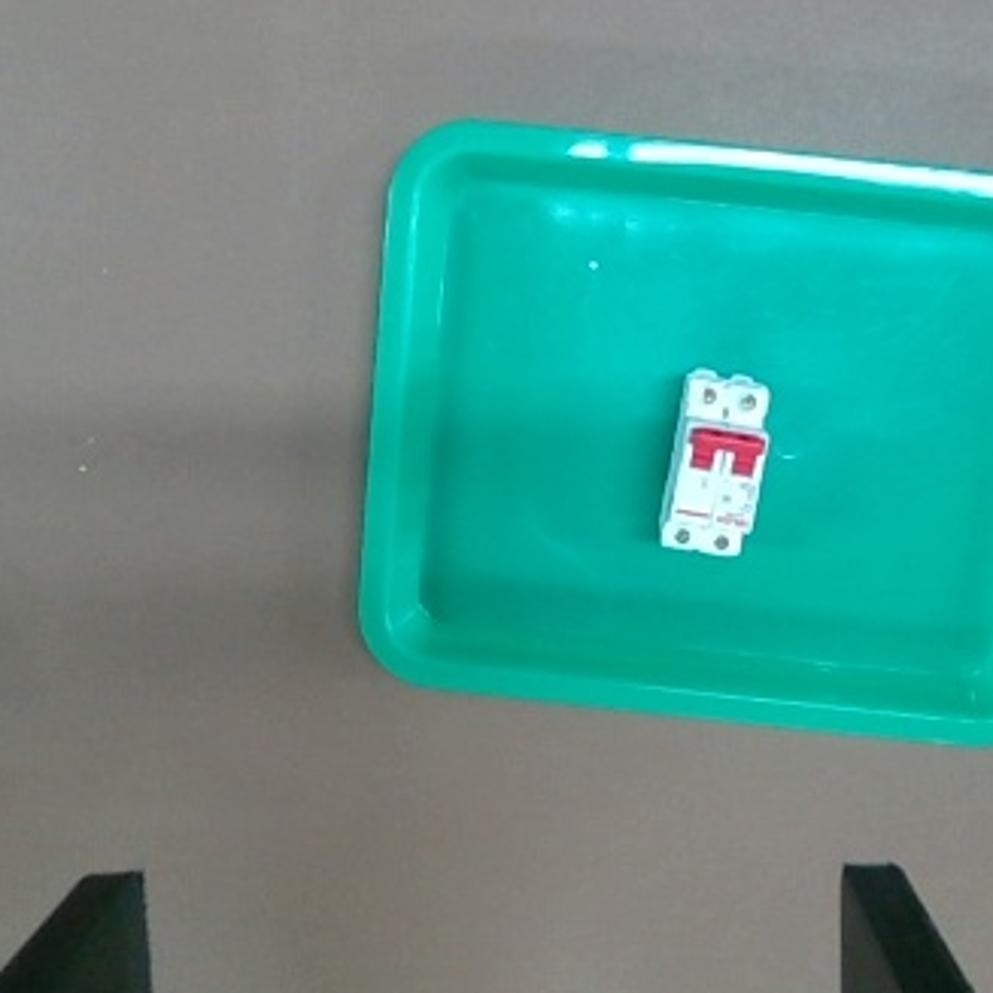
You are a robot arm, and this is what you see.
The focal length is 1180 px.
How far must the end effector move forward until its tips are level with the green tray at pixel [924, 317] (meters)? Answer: 0.394 meters
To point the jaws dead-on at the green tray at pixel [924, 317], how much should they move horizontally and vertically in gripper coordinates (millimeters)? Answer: Right by 179 millimeters, then up by 81 millimeters
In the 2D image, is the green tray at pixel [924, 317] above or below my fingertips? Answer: Above
